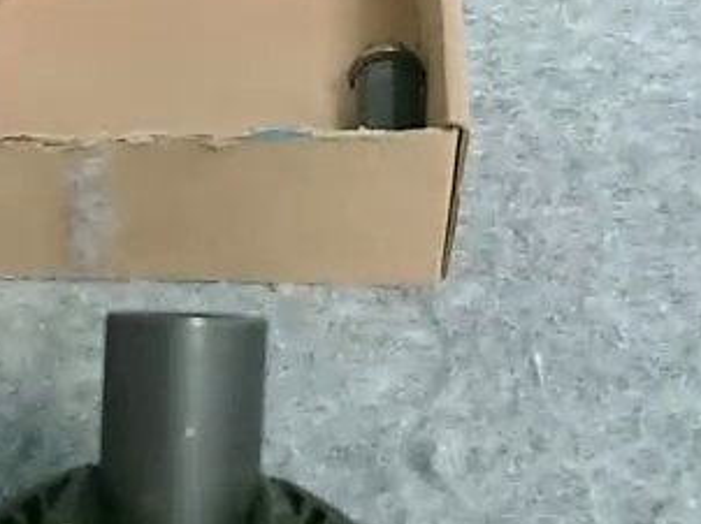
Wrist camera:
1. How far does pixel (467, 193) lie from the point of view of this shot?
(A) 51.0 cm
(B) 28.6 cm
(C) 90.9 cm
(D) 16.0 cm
(B) 28.6 cm
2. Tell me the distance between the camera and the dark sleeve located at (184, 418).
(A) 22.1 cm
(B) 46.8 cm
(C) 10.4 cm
(C) 10.4 cm
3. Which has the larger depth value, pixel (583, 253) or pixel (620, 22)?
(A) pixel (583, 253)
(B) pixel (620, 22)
(B) pixel (620, 22)
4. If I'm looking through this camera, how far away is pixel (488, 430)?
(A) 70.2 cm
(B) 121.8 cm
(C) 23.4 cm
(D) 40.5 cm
(C) 23.4 cm
